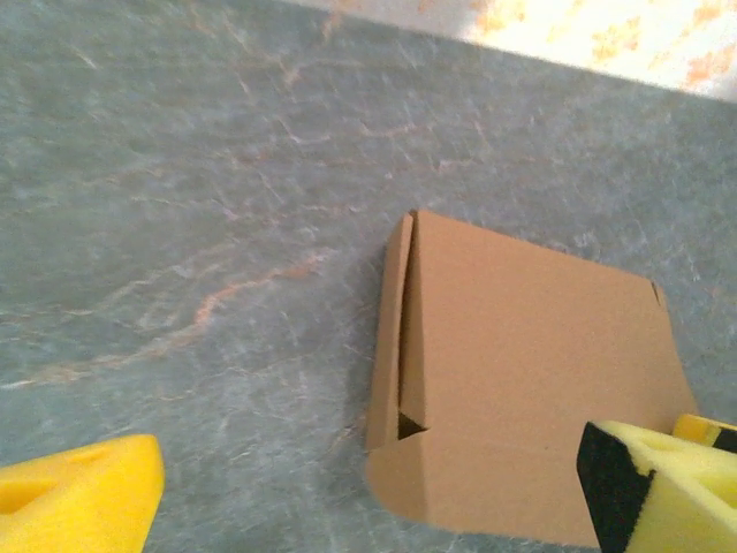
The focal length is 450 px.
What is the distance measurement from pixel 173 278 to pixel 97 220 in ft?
0.18

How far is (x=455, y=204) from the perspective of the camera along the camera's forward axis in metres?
0.35

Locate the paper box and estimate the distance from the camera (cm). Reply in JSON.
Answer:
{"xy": [518, 403], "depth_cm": 23.4}

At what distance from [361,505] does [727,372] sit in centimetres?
34.0

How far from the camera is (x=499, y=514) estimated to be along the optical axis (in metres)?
0.20

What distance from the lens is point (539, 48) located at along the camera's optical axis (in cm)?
46.2

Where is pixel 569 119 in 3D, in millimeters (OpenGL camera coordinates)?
(205, 157, -447)

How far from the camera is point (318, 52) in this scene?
0.37 m

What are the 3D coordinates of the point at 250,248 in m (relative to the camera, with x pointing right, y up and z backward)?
(-0.071, 0.018, -0.285)

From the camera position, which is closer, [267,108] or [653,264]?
[267,108]

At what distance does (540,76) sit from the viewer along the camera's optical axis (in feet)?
1.50

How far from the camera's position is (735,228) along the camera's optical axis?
1.530 feet

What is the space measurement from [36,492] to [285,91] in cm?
32.4

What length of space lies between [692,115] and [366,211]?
0.46 m

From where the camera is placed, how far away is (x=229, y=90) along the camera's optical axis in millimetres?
327

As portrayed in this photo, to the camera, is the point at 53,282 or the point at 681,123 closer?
the point at 53,282

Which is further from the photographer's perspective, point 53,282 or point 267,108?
point 267,108

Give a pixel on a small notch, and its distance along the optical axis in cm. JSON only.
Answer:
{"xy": [409, 426], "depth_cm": 22.5}

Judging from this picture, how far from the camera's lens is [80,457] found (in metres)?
0.08
